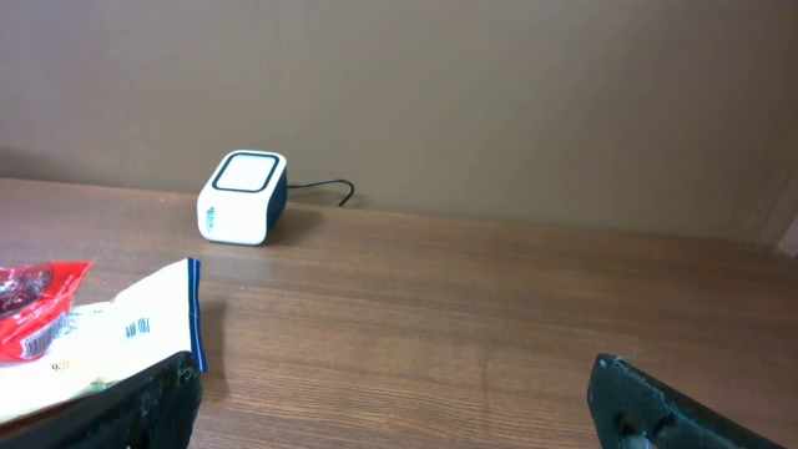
- Give me the signed offset of the printed barcode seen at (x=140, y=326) from the camera along each of the axes x right, y down, z forward, in cm.
= (-19.3, 7.8, 30.4)
- position of the white barcode scanner wrt camera, x right, y down, z forward, units cm?
= (-18.6, -2.8, 49.2)
